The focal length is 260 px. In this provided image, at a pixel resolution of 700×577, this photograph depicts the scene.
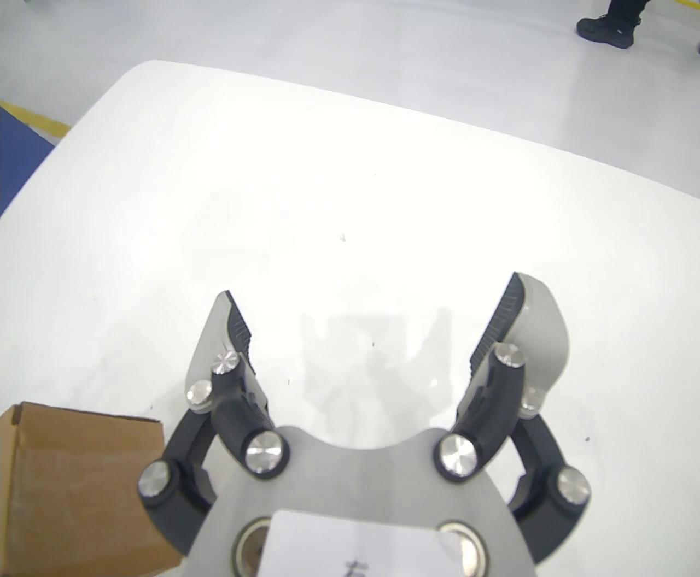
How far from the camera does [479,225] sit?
0.252 m

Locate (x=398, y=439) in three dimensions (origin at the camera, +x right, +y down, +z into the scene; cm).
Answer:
(3.0, 12.5, 19.9)

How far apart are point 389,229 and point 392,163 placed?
82mm

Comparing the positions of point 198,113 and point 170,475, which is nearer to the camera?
point 170,475

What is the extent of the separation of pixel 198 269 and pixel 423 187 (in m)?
0.250

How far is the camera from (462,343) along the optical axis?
21.8cm

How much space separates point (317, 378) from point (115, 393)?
20.2 centimetres

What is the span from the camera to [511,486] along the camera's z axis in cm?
18.1

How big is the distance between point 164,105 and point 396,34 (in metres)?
1.663

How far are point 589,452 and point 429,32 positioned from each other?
6.551 ft

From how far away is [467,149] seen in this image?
0.933ft

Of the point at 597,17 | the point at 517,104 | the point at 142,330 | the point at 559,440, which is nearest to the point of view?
the point at 559,440

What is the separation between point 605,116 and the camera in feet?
3.645

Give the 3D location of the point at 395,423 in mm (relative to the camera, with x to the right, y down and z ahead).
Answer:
(29, 114, 203)

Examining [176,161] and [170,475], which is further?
[176,161]

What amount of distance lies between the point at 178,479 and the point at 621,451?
27.7 centimetres

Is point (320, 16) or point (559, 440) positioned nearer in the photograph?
point (559, 440)

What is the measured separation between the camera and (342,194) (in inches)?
11.05

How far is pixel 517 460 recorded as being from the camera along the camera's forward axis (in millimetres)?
186

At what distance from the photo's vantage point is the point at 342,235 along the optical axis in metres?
0.264

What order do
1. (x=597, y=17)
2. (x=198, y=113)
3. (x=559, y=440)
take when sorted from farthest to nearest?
(x=597, y=17) > (x=198, y=113) > (x=559, y=440)

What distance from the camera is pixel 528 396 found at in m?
0.077

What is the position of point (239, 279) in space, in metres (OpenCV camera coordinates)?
(-0.118, 0.002, 0.259)
